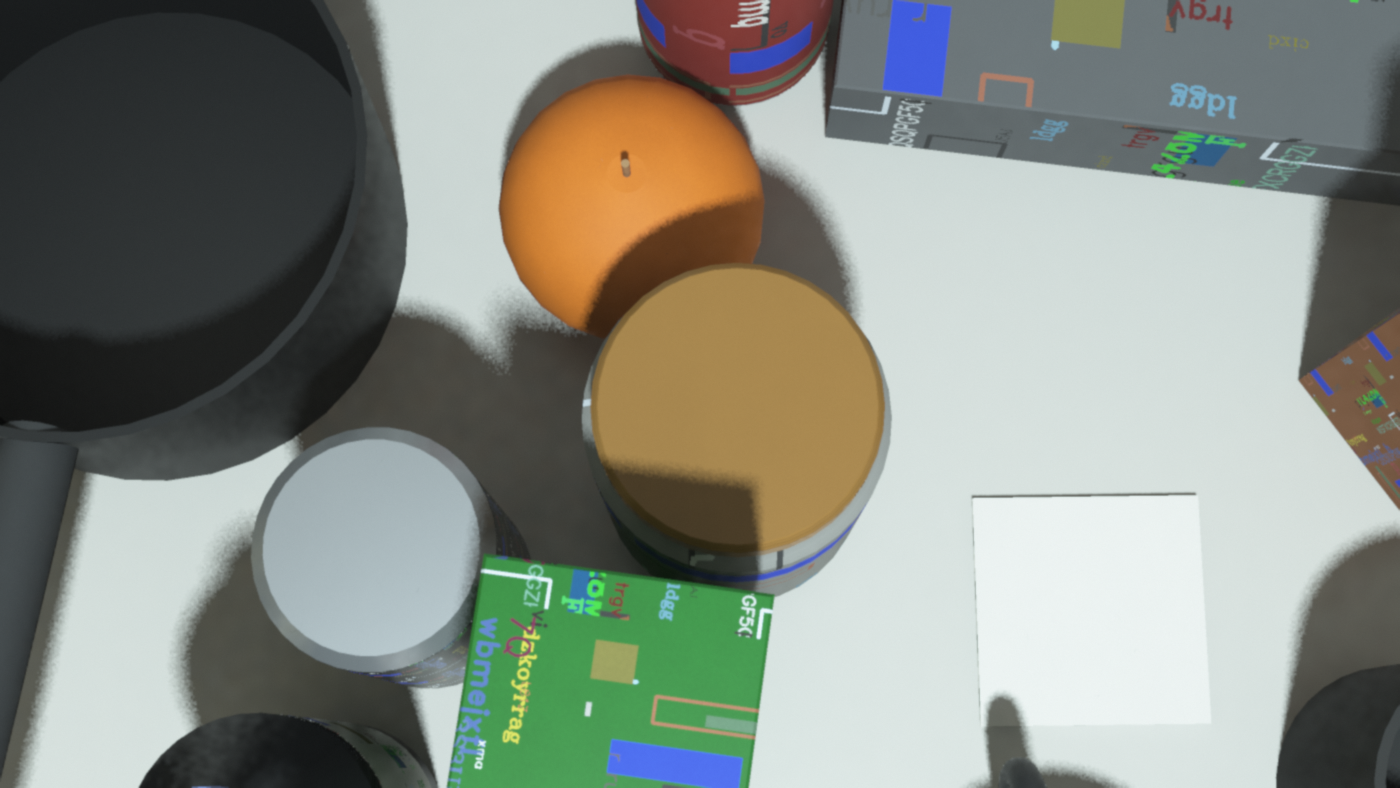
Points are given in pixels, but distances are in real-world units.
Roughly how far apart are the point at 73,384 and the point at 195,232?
0.06m

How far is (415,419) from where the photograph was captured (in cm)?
66.1

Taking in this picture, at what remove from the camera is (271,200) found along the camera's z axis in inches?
26.40

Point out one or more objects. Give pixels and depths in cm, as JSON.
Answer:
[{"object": "tile", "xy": [1090, 611], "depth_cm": 64.4}, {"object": "can", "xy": [379, 555], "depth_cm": 53.0}]

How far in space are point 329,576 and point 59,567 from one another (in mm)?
166

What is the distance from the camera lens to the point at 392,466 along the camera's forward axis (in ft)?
1.75

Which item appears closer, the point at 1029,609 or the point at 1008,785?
the point at 1008,785

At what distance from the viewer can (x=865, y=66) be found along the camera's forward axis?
62.7cm

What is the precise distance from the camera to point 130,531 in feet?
2.15

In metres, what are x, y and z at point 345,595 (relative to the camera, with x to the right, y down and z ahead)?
(-0.094, 0.053, 0.528)

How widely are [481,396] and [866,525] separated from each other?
13.4cm

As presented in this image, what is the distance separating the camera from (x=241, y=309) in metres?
0.66

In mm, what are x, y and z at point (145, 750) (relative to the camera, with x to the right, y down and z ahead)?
(-179, 115, 641)

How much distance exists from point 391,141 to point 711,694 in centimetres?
30.1

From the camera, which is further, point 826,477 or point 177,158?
point 177,158

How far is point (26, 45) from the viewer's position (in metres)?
0.67

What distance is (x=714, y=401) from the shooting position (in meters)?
0.53

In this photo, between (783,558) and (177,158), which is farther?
(177,158)
